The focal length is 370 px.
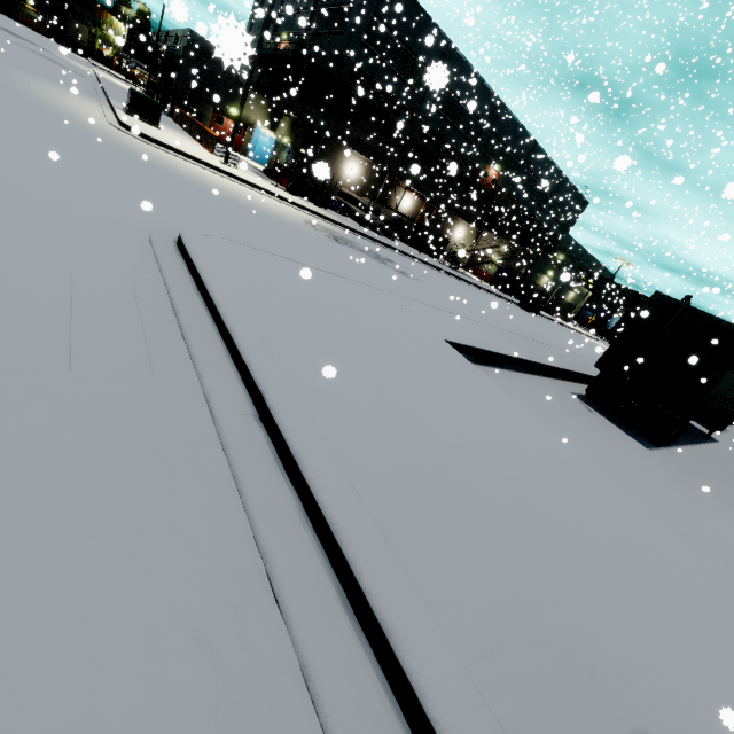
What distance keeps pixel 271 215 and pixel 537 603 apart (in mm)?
14243

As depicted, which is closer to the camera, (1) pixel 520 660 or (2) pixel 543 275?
(1) pixel 520 660

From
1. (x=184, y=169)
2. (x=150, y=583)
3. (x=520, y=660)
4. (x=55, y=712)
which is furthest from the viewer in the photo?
(x=184, y=169)

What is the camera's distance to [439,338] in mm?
8398

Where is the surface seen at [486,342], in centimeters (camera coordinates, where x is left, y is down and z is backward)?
(-352, -72, -1078)

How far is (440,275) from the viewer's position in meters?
25.3

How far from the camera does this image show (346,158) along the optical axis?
30.7m

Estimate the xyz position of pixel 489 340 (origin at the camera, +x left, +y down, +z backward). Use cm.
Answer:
(-375, -83, -1128)

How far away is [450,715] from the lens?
1788 millimetres

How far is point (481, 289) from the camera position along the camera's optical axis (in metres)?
31.0

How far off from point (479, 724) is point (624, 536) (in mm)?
3537

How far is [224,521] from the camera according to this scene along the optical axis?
2434 mm

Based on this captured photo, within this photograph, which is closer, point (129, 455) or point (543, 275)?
point (129, 455)

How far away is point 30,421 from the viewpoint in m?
2.39

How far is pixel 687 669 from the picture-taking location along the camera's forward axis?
289cm

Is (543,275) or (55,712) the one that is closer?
(55,712)

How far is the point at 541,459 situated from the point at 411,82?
55.7ft

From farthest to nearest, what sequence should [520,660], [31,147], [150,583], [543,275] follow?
[543,275], [31,147], [520,660], [150,583]

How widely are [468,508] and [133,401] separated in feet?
9.84

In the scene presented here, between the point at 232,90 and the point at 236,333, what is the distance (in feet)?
119

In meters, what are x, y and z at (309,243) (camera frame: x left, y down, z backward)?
(1.97, -4.19, -12.47)

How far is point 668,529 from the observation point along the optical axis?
16.9 ft

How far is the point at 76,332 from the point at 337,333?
3.20 meters
